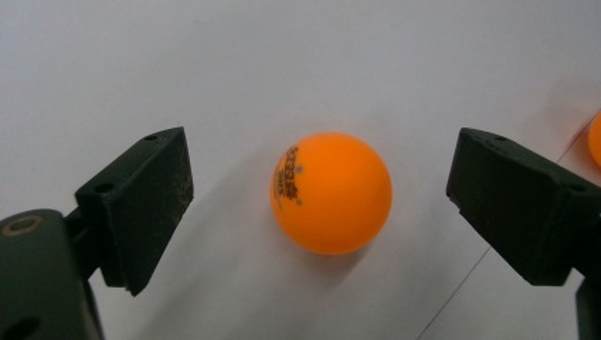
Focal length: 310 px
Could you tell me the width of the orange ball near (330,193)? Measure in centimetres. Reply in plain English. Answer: Something like 3.7cm.
